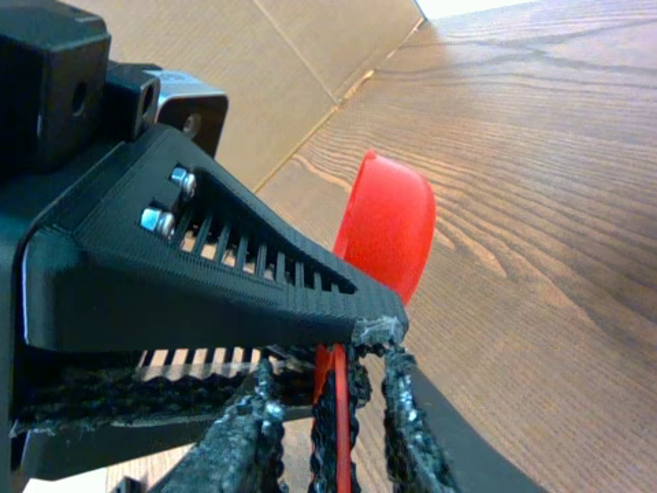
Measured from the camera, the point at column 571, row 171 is 0.358m away.
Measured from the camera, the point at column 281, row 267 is 0.103m away.
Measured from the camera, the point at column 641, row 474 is 0.214m away.
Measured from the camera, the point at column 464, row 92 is 0.542m away.
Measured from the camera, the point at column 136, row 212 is 0.077m away.
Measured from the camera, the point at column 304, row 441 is 0.353m away.
